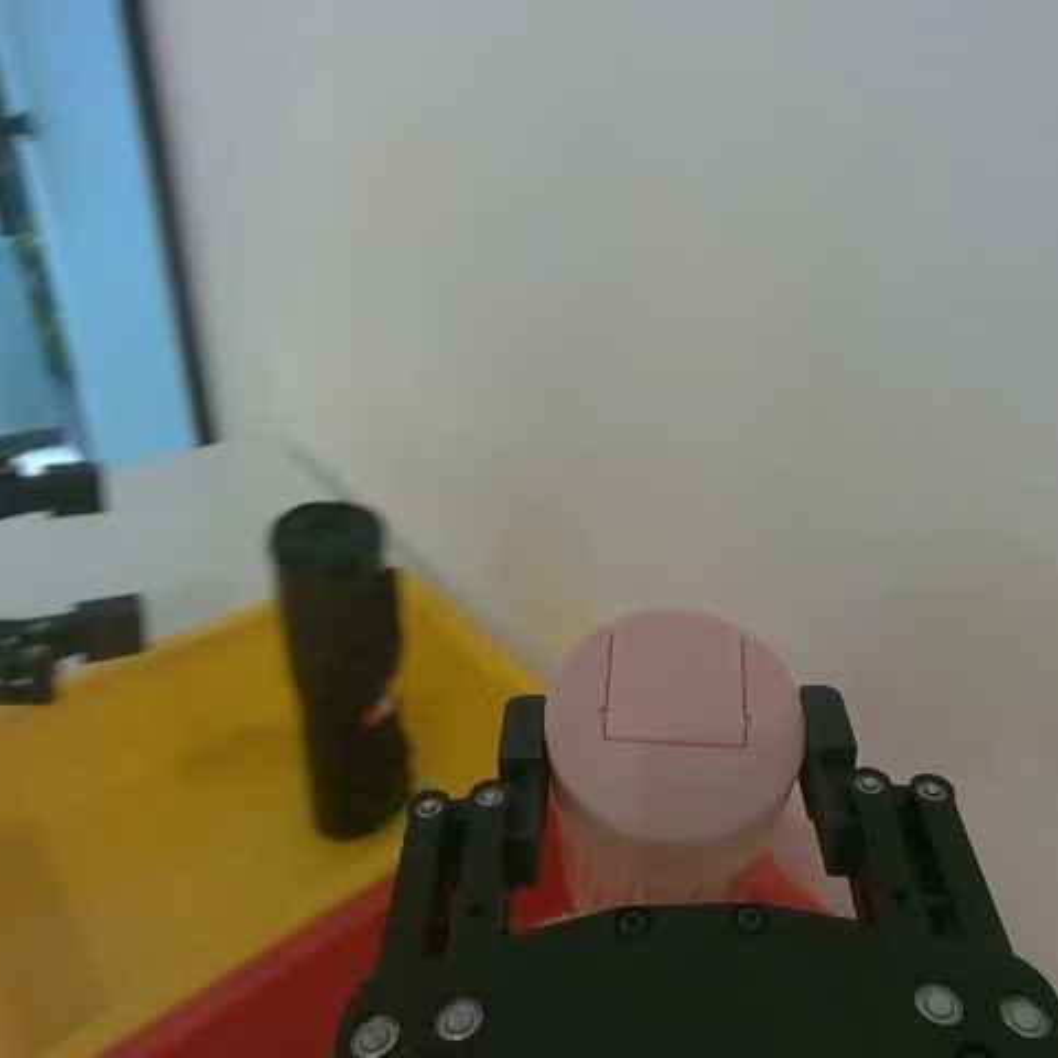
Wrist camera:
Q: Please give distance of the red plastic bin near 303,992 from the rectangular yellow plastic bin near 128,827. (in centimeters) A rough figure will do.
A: About 18 cm
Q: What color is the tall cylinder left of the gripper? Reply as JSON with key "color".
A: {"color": "black"}
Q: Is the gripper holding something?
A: Yes, it is.
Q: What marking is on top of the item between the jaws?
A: Thin dark lines form three sides of a rectangle on its top.
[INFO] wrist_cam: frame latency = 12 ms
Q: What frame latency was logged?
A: 12 ms
